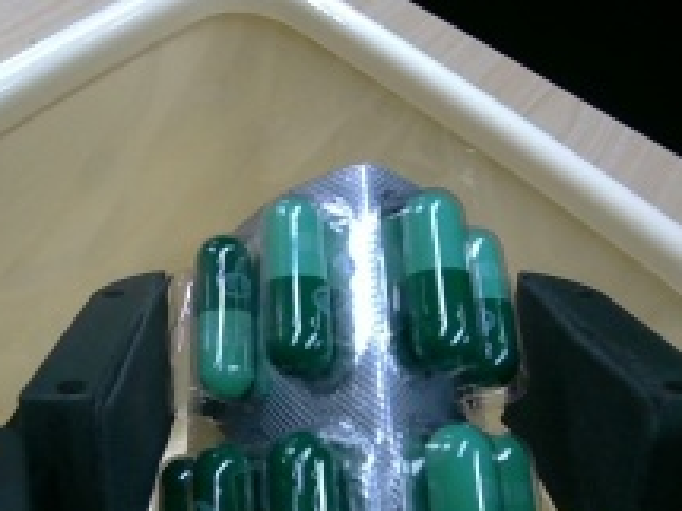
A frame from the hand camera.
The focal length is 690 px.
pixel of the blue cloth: no blue cloth visible
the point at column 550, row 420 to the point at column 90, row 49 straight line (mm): 120
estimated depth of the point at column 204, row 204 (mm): 217
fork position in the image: no fork visible
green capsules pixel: column 299, row 287
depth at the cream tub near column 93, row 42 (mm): 147
